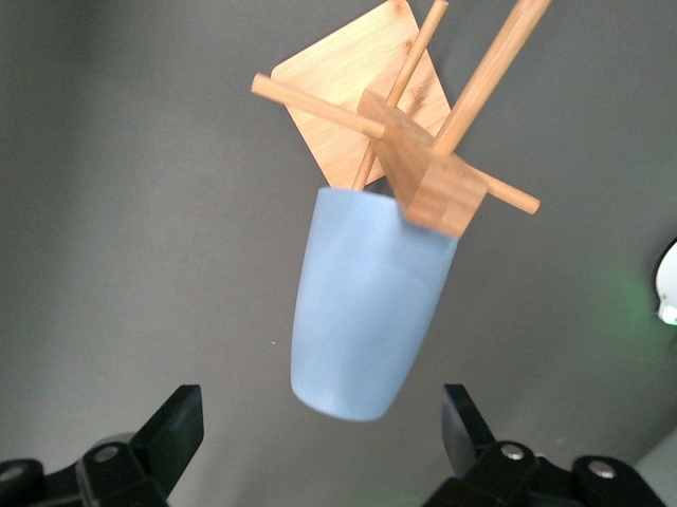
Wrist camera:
The nearer to the camera, of the pale-blue cup seen at (365,301) and the grey table seen at (127,211), is the pale-blue cup.
In this photo, of the surface at (621,412) and the wooden rack seen at (433,174), the one closer to the camera is the wooden rack seen at (433,174).
The direct distance between the wooden rack seen at (433,174) and the grey table seen at (127,211) works out to 18.5 in.
